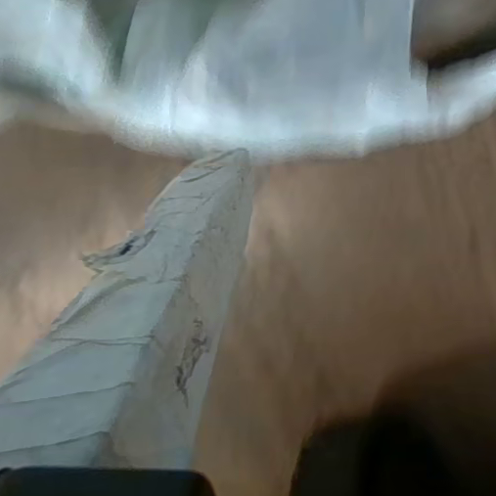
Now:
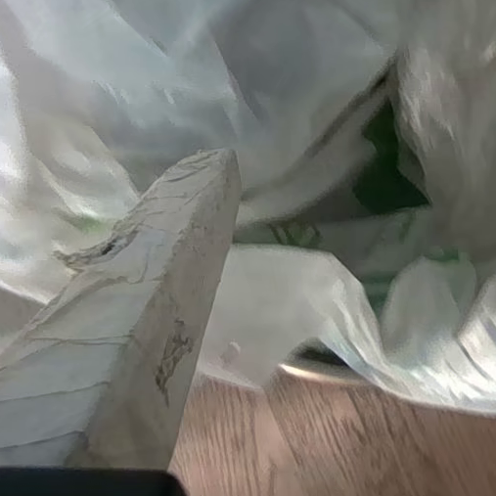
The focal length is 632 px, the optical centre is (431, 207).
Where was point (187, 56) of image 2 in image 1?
out of view
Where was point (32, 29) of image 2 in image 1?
out of view
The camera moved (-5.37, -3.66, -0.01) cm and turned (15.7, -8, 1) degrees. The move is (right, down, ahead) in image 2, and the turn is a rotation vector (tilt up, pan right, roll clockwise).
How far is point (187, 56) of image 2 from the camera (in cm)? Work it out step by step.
In image 1: out of view, so can't triangulate
Depth ≈ 16.6 cm
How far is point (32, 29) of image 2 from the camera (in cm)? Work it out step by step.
In image 1: out of view, so can't triangulate
Depth ≈ 15.6 cm
